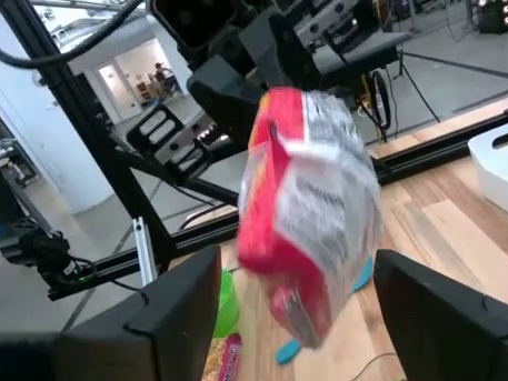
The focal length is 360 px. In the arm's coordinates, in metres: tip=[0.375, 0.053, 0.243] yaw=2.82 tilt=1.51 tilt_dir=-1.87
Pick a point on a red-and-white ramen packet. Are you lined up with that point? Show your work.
Red-and-white ramen packet: at (311, 227)
Spot straight below the gripper: (303, 269)
Offset right in the image: about 0.006 m
Offset up in the image: about 0.010 m
Image right, in the arm's axes = (cos(yaw), sin(yaw)) = (cos(2.82), sin(2.82)) = (-0.949, 0.316)
Image up, in the arm's axes = (-sin(yaw), cos(yaw)) = (-0.316, -0.949)
Move = offset right * image right + offset up * image up = 0.006 * (-0.949, 0.316) + 0.010 * (-0.316, -0.949) = (-0.009, -0.008) m
Goal = tip + move = (0.375, 0.053) + (-0.009, -0.008) = (0.366, 0.045) m
Distance to move = sqrt((-0.009)^2 + (-0.008)^2) = 0.012 m
Lined up (within 0.02 m)? 0.012 < 0.02, so yes
